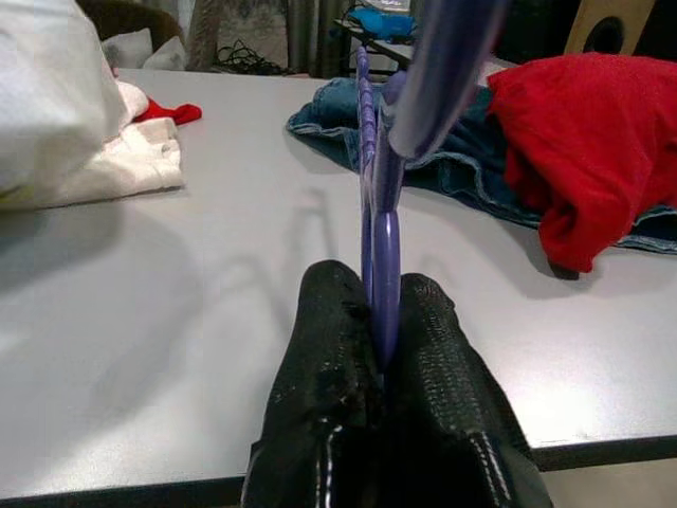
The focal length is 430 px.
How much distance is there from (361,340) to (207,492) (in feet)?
0.37

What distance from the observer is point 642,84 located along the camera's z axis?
31.2cm

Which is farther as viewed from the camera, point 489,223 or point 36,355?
point 489,223

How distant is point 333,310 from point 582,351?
190mm

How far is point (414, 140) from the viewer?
6.1 cm

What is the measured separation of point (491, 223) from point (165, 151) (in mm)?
279

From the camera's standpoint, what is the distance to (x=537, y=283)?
259 mm

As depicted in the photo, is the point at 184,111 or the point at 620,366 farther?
the point at 184,111

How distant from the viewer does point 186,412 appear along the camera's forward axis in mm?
162

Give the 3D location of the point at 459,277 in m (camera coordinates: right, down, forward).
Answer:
(0.073, 0.014, 0.257)

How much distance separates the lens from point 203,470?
0.14 m

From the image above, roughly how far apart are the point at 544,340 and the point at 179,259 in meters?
0.20

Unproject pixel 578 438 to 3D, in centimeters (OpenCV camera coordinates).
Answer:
(9.5, 7.3, 16.9)

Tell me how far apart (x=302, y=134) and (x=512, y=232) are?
0.815ft

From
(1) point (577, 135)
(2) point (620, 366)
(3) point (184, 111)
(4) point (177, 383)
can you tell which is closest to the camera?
(4) point (177, 383)

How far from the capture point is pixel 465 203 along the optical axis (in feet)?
1.15

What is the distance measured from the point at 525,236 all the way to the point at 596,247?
0.194 feet

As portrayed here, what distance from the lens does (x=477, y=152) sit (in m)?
0.41

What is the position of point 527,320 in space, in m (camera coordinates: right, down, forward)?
(0.101, 0.035, 0.228)

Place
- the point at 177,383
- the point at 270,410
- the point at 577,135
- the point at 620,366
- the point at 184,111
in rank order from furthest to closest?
the point at 184,111, the point at 577,135, the point at 620,366, the point at 177,383, the point at 270,410

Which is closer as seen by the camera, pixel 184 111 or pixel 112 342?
pixel 112 342

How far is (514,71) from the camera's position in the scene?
1.228ft

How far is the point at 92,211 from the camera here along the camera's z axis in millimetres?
281
